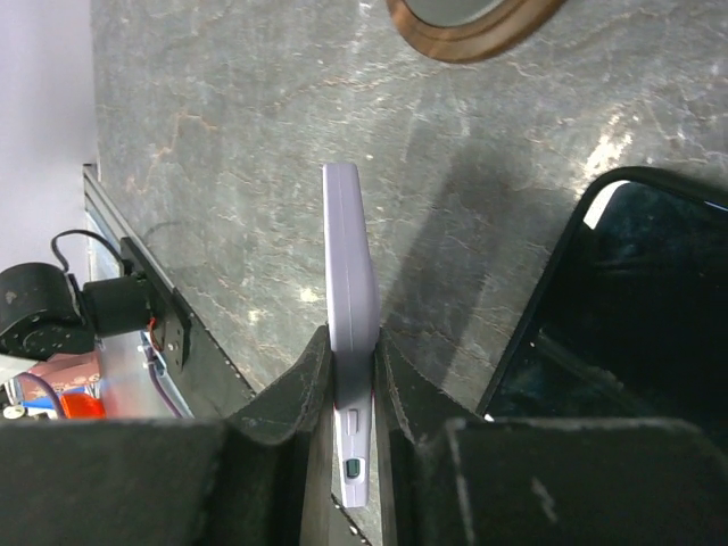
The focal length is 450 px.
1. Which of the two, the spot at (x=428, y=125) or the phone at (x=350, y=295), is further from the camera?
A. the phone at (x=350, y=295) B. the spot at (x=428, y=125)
B
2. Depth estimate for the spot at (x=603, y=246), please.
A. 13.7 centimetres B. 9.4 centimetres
A
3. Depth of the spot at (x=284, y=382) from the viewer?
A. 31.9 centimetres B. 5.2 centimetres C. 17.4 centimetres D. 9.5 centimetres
D
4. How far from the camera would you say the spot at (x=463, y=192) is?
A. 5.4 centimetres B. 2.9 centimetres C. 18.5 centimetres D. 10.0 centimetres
C
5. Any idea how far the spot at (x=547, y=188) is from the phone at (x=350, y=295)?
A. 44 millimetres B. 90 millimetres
B
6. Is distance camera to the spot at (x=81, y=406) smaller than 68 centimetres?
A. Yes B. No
B
